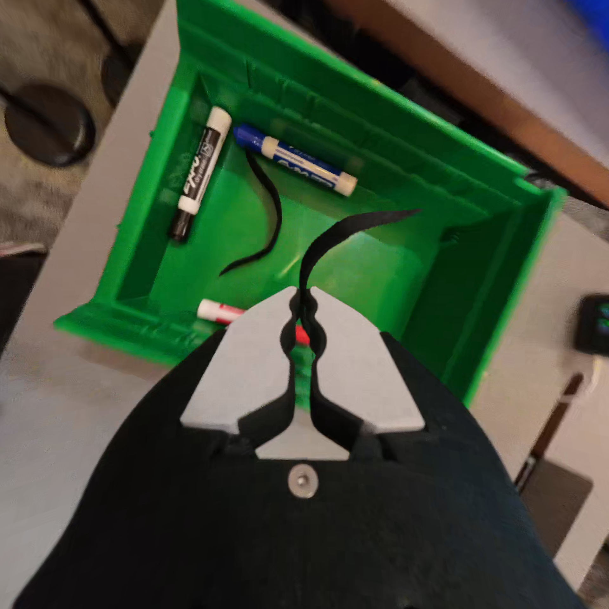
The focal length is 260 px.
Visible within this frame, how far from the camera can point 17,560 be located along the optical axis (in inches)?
10.15

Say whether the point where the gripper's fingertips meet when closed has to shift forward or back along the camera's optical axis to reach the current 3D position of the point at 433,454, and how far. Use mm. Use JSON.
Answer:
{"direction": "back", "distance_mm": 87}

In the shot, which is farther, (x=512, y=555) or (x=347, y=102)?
(x=347, y=102)

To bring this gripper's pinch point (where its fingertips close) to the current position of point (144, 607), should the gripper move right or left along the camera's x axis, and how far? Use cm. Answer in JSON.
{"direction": "left", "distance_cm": 2.3}

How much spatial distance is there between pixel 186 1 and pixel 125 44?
3.351 feet

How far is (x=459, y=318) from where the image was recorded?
0.222 metres

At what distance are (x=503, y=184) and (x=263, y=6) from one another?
26.9cm

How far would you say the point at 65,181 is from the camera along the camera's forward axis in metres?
0.858

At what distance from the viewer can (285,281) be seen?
0.867 feet

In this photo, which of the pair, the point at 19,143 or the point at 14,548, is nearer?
the point at 14,548

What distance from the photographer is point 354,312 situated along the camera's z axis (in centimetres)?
10.8

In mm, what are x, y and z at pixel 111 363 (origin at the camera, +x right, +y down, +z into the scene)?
(-191, 59, 253)

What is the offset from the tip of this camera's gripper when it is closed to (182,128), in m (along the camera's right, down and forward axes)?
(-0.095, -0.131, 0.054)

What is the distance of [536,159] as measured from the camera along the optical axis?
0.923 ft

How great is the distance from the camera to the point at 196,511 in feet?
0.151

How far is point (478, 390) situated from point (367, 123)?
31.2 cm

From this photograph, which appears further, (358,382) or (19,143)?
(19,143)

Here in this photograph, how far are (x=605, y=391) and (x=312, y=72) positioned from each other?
1.620ft

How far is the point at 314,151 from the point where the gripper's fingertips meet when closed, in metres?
0.162

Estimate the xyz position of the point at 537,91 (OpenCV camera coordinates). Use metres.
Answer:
(0.213, -0.195, 0.234)

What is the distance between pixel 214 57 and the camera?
179 mm

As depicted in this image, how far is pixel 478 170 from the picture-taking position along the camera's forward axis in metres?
0.188

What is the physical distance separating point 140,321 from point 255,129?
7.60 inches

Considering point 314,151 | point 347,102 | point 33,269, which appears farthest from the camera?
point 33,269

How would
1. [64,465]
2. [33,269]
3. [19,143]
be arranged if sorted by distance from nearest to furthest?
[64,465], [33,269], [19,143]

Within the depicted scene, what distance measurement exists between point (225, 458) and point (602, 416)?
19.87 inches

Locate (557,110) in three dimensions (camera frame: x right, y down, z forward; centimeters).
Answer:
(23.6, -18.1, 23.8)
